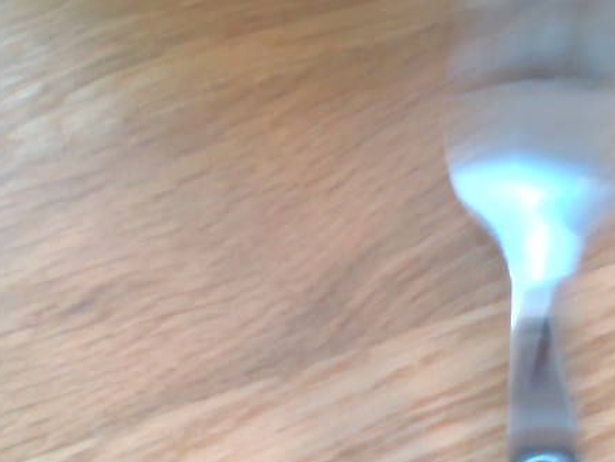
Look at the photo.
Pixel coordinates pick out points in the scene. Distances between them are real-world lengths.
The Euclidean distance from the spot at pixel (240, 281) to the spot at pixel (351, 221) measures 2 centimetres.
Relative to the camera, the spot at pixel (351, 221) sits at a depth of 13 centimetres.
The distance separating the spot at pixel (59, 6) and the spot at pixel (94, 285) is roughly 4 centimetres.
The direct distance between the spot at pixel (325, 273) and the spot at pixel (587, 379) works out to 4 centimetres.
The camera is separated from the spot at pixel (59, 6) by 14 centimetres.
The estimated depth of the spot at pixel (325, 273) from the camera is 13 centimetres.
